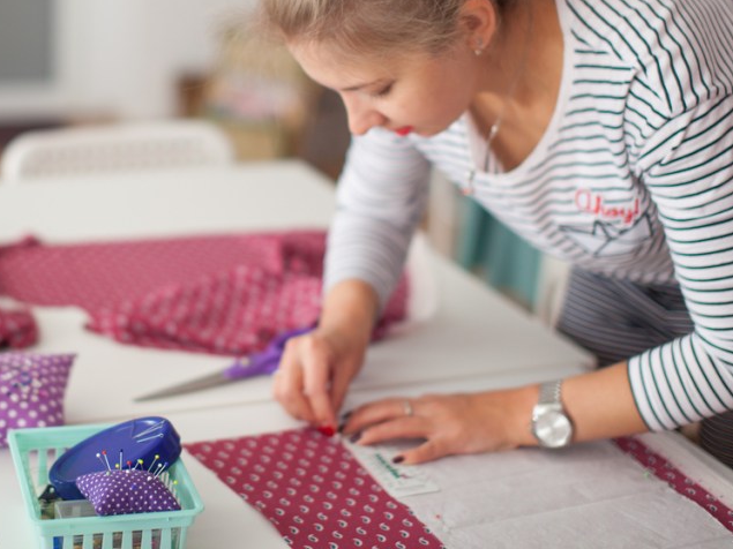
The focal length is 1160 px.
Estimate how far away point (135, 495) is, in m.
0.990
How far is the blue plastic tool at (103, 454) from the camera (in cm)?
106.5
